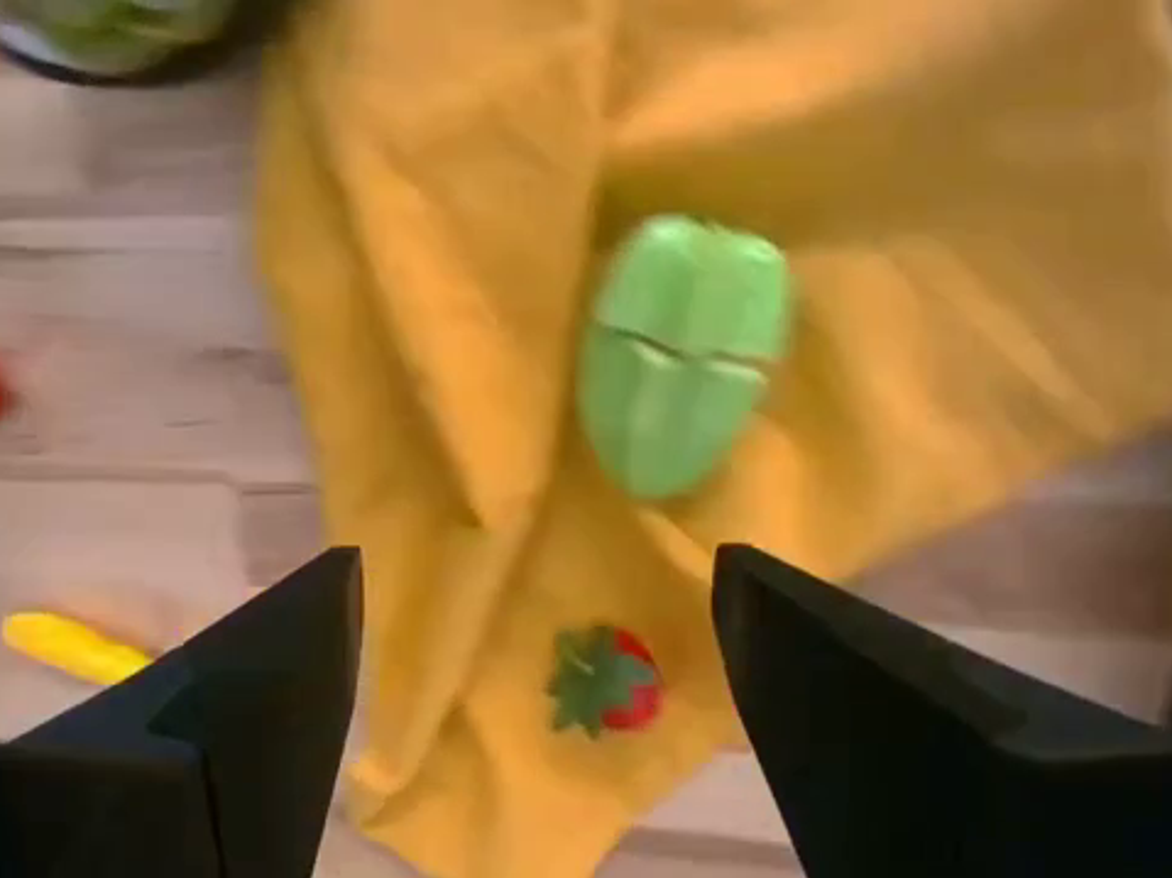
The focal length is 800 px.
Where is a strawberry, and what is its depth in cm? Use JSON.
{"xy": [605, 681], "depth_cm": 25.2}
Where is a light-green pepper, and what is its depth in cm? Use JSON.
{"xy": [683, 319], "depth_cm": 21.7}
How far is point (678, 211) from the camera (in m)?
0.228
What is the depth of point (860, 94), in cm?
21.1
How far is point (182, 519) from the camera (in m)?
0.292
